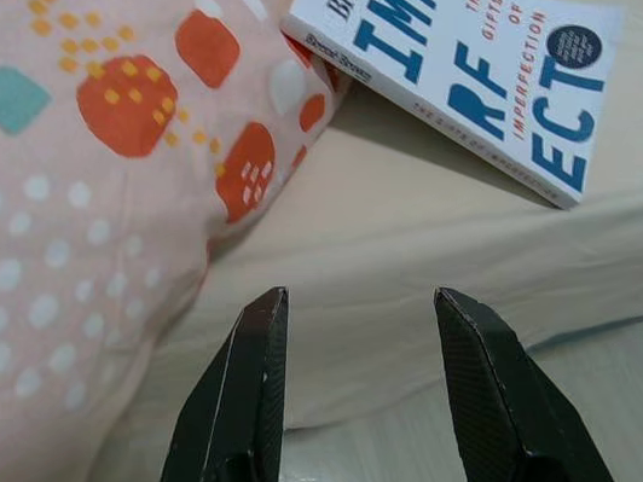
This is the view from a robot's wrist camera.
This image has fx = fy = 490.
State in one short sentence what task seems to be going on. The open gripper seems to be approaching a book beside a patterned pillow, perhaps to pick it up.
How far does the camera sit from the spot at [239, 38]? 21.2 centimetres
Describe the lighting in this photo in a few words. Dim, soft indoor lighting
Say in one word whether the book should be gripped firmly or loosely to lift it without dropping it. Firmly
